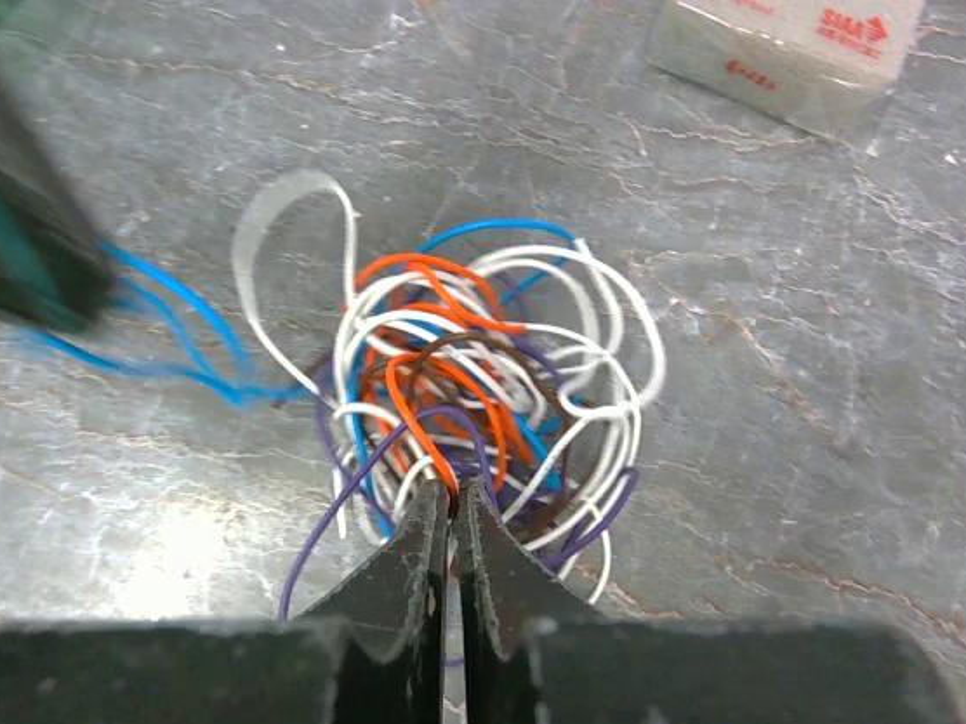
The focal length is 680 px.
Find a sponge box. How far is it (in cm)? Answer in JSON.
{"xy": [808, 61], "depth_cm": 19.1}
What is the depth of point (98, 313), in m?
0.110
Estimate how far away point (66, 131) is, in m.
0.208
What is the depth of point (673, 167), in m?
0.212
